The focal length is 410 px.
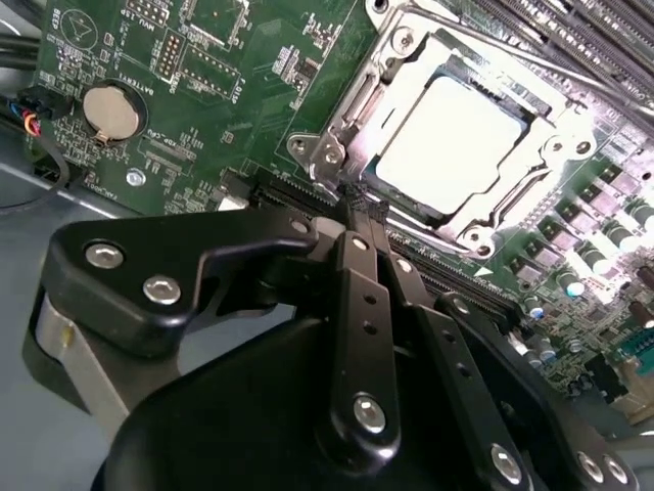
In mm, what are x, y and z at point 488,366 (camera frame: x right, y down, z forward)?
(41, 31, 101)

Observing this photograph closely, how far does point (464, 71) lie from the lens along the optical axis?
137mm

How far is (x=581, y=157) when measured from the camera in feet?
0.507

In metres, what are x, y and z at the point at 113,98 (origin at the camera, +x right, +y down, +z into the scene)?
(-0.076, -0.052, 0.145)

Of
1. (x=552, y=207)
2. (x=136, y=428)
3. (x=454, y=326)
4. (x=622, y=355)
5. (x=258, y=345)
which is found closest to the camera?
(x=136, y=428)

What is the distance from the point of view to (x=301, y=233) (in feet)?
0.362

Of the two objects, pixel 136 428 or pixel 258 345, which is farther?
pixel 258 345

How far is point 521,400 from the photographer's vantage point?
0.093 metres

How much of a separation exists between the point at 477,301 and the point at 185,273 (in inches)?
6.13

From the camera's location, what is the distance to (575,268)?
0.605 ft

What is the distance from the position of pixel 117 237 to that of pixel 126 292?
0.051 feet

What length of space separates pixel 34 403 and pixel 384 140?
25.7 centimetres

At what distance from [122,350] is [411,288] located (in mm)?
73

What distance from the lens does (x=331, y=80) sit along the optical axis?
0.474 feet

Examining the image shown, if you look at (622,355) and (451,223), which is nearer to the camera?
(451,223)

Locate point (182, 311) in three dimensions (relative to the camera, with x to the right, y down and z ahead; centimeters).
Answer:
(-2.5, 1.2, 7.1)

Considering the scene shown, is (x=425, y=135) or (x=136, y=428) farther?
(x=425, y=135)

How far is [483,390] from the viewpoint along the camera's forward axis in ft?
0.264

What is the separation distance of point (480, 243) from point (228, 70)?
0.123 meters

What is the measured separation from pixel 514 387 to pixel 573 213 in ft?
0.333

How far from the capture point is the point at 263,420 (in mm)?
63

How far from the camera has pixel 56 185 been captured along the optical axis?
150 mm

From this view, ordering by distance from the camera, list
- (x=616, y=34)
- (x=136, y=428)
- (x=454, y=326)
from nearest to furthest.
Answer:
1. (x=136, y=428)
2. (x=454, y=326)
3. (x=616, y=34)
